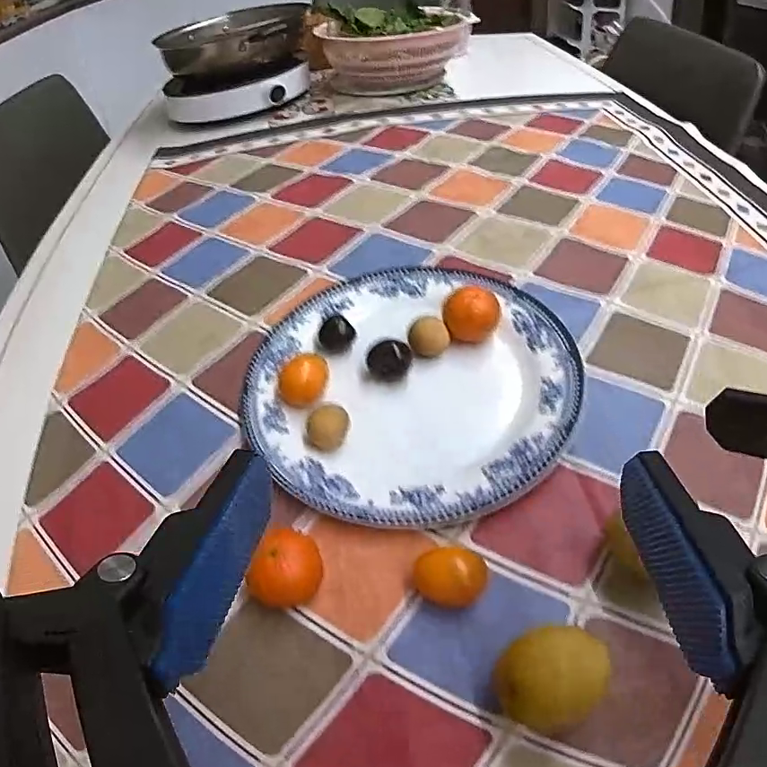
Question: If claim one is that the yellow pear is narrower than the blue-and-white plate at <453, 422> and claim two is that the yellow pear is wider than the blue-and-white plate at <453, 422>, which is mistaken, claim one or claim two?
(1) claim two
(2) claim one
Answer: (1) claim two

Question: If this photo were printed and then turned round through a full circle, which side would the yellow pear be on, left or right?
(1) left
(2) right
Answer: (2) right

